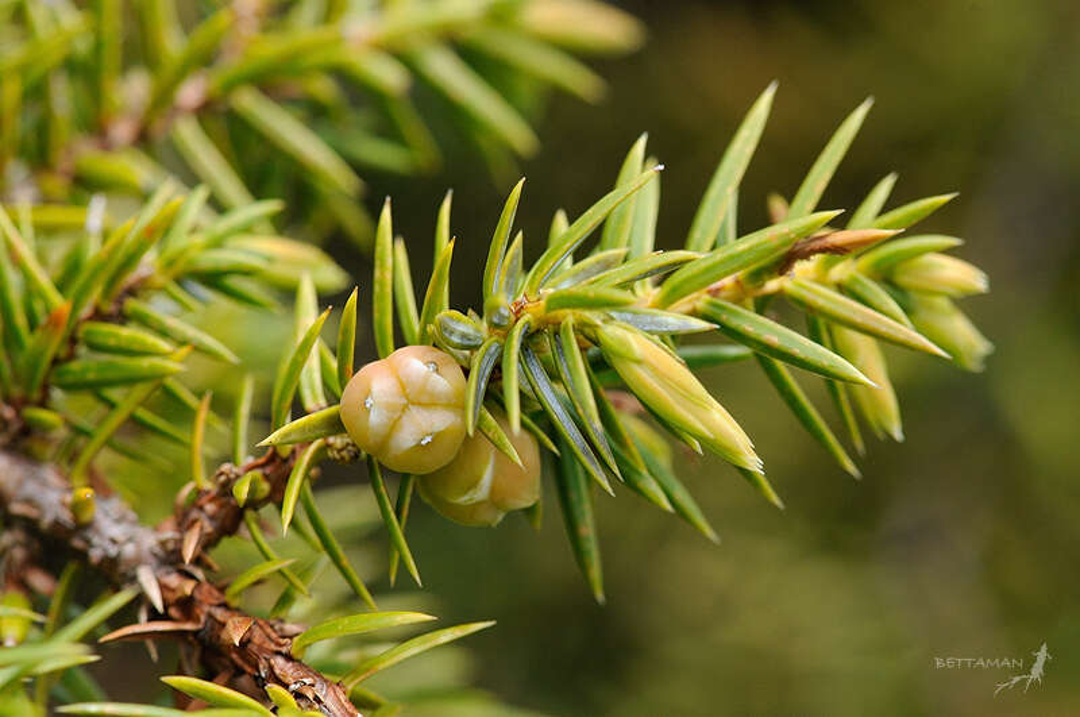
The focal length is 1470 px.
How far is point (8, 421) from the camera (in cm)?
9.9
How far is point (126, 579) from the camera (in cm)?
9.1
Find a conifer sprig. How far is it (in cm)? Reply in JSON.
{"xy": [674, 297], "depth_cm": 8.4}
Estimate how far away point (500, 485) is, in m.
0.083
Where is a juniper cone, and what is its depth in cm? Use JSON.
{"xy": [408, 409], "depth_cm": 7.8}
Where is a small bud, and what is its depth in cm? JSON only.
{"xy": [675, 393], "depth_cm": 7.8}
